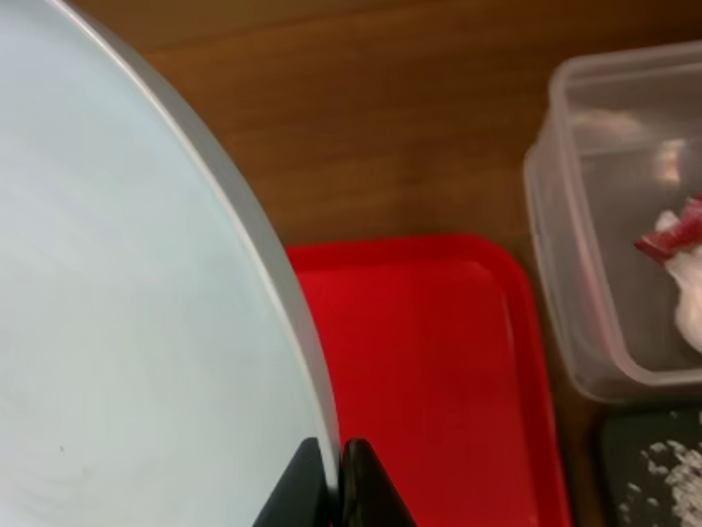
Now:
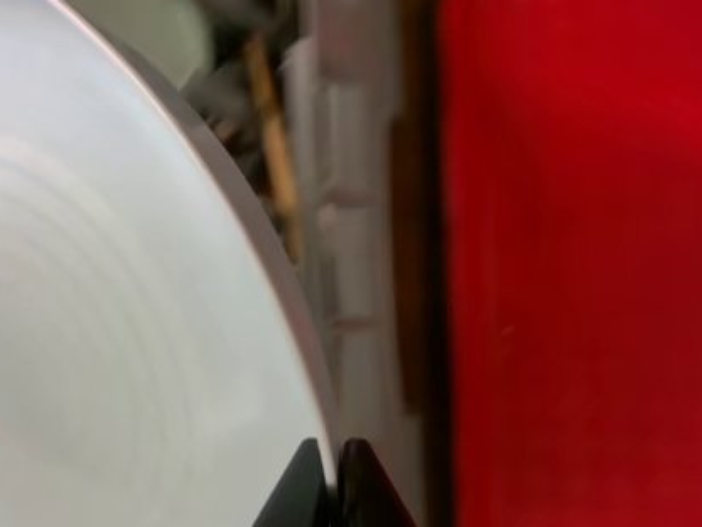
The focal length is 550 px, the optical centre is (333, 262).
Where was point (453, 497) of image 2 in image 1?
out of view
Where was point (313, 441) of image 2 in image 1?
on the gripper
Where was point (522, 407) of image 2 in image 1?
out of view
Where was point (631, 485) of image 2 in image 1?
out of view
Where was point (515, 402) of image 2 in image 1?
out of view
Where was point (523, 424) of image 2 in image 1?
out of view
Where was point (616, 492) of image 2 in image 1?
out of view
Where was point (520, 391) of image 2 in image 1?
out of view
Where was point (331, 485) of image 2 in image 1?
on the gripper
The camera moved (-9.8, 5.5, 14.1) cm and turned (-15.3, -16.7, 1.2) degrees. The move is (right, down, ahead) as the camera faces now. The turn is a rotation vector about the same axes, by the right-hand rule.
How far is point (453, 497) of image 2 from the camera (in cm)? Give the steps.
Match in image 1: out of view, so can't triangulate
Depth: about 27.2 cm
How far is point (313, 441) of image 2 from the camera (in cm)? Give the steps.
Match in image 1: it moves with the camera, so can't triangulate
Depth: about 8.7 cm
